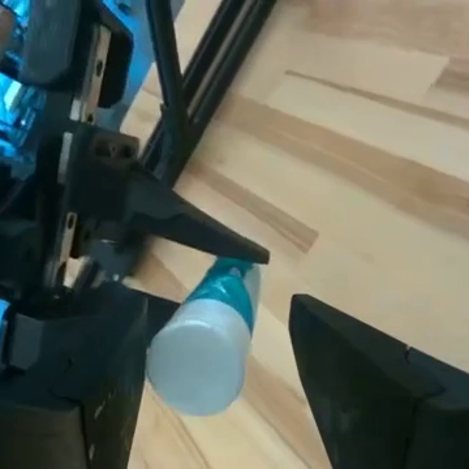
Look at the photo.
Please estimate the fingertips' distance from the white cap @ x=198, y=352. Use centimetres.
about 2.0 cm

